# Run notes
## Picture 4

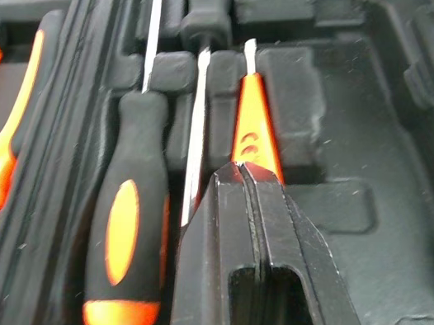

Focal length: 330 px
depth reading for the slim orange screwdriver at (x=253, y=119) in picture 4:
4.5 in.
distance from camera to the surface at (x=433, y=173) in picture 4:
4.4 in.
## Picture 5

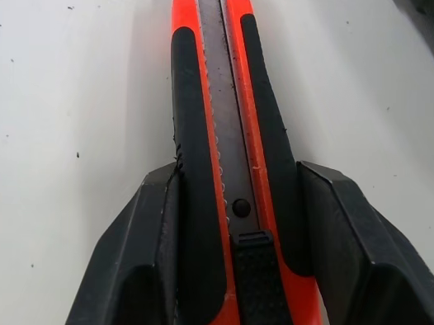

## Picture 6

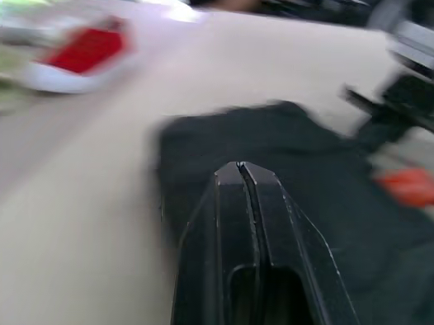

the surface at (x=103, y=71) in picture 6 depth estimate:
15.7 in.
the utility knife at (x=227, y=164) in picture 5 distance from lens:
3.7 in.
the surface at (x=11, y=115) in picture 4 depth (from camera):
5.0 in.
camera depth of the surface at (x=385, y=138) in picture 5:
4.1 in.
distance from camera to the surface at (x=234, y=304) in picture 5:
3.0 in.
